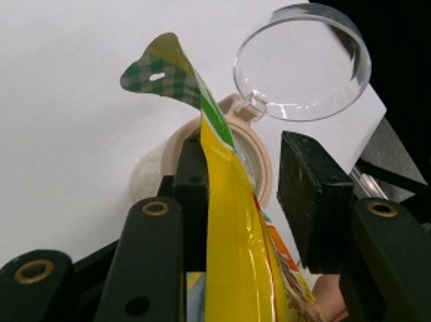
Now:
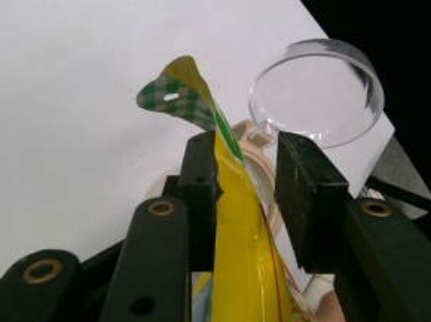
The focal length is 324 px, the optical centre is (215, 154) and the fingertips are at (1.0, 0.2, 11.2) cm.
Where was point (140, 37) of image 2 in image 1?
[124, 10]
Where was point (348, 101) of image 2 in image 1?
[334, 71]
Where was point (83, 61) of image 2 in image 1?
[66, 36]
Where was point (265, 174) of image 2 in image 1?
[251, 147]
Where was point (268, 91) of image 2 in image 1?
[252, 60]
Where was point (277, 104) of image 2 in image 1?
[262, 74]
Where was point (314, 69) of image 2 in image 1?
[298, 34]
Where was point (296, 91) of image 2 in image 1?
[281, 60]
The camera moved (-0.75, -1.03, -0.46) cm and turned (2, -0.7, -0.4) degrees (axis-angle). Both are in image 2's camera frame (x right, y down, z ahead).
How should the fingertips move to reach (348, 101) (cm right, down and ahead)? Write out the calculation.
Same point in image 1: (334, 71)
Lens distortion: small
Corrected for the turn = (334, 71) rotated by (-2, 0.7, 0.4) degrees = (338, 83)
Disparity in y = 83 - 101 = -18 px
Pixels from centre = 83 - 154 = -71 px
Depth = (focal length * move down - pixels from centre * move ahead) / disparity = (324 * (-1.03) - (-71) * (-0.46)) / (-18) = (-333.72 - 32.66) / (-18) = -366.38 / (-18) = 20.4 cm
Right of the camera = (x - centre x) * depth / focal length = (348 - 215) * 20.4 / 324 = 8.4 cm
Down from the camera = (y - centre y) * depth / focal length = (101 - 154) * 20.4 / 324 = -3.3 cm
From the fingertips = (right, down, depth) - fingertips = (8.4, -3.3, 20.4) - (1.0, 0.2, 11.2) = (7.4, -3.5, 9.2) cm
If I closed now, would that point be between the fingertips? no
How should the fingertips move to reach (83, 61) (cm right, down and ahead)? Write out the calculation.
Same point in image 1: (66, 36)
Lens distortion: small
Corrected for the turn = (66, 36) rotated by (-2, 0.7, 0.4) degrees = (73, 48)
Disparity in y = 48 - 61 = -13 px
Pixels from centre = 48 - 154 = -106 px
Depth = (focal length * move down - pixels from centre * move ahead) / disparity = (324 * (-1.03) - (-106) * (-0.46)) / (-13) = (-333.72 - 48.76) / (-13) = -382.48 / (-13) = 29.4 cm
Right of the camera ≈ -12.1 cm
Down from the camera ≈ -8.6 cm
From the fingertips = (right, down, depth) - fingertips = (-12.1, -8.6, 29.4) - (1.0, 0.2, 11.2) = (-13.1, -8.8, 18.2) cm
If I closed now, would that point be between the fingertips? no
